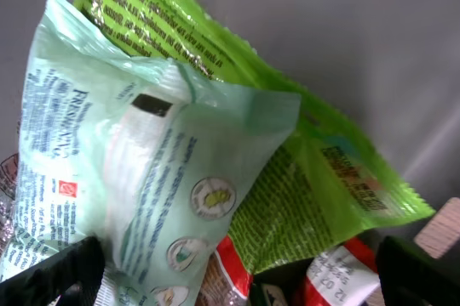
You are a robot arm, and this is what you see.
### Suppose the bright green packet at (x=340, y=169) and the pale mint packet at (x=151, y=140) trade spots. Would the bright green packet at (x=340, y=169) then be the one farther left in the image? Return JSON.
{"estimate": "yes"}

### Before grasping, the arm should get the bright green packet at (x=340, y=169) into the image centre. Should the camera yaw left or right? Return JSON.
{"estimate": "right"}

